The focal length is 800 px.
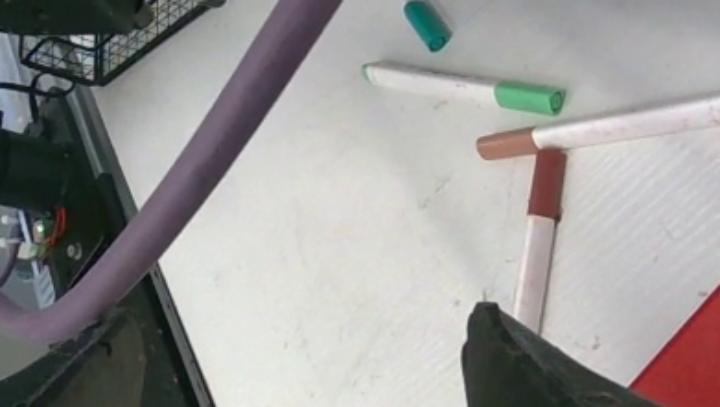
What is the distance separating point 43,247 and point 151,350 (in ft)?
0.596

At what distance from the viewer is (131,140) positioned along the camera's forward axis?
614 mm

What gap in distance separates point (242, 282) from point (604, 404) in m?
0.410

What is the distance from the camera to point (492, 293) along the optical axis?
0.373 meters

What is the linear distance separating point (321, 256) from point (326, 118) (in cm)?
8.3

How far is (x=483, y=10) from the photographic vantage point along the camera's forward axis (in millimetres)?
411

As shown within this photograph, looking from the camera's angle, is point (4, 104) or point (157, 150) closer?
point (157, 150)

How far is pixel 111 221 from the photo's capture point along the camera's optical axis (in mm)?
605

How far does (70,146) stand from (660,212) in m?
0.494

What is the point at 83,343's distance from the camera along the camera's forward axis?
0.118 m

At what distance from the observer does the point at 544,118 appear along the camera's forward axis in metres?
0.375

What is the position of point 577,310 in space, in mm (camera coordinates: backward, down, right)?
(-344, 46, 92)

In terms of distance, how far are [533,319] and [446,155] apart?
99mm

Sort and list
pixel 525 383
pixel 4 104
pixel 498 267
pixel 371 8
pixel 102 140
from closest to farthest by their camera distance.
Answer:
pixel 525 383 < pixel 498 267 < pixel 371 8 < pixel 102 140 < pixel 4 104

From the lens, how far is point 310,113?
0.482 metres

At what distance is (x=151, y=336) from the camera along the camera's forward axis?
21.21 inches

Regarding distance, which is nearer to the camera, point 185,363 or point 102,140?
point 185,363

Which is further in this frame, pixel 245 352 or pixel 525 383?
pixel 245 352

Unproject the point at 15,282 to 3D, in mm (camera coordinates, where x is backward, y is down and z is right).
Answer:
(-692, 71, -310)

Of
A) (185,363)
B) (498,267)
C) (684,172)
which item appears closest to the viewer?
(684,172)

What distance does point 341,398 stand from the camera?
16.53 inches

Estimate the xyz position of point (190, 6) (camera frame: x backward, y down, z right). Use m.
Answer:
(-0.586, -0.146, -0.126)

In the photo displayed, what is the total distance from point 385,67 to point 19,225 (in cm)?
43.1
